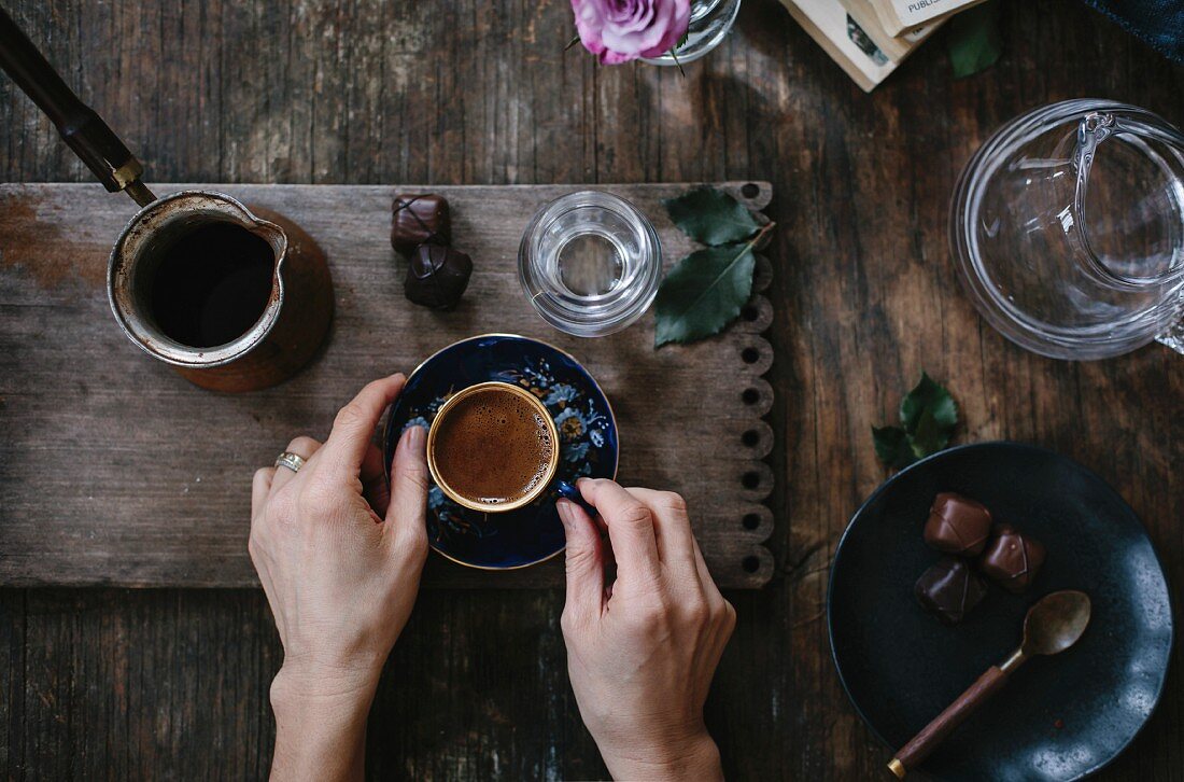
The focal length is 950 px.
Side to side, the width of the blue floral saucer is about 112 mm.
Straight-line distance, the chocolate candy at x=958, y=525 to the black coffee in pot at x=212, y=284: 377 mm.
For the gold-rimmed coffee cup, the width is 63 mm.
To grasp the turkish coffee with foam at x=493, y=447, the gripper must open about 60 mm.
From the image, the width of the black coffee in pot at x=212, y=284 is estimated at 64 mm.
